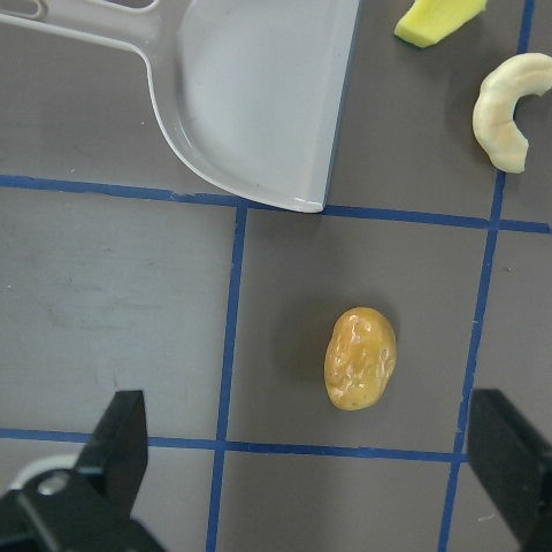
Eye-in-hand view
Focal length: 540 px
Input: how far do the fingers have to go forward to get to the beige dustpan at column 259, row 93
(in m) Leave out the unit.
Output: 0.347
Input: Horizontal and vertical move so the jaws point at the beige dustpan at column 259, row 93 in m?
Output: left by 0.027, up by 0.129
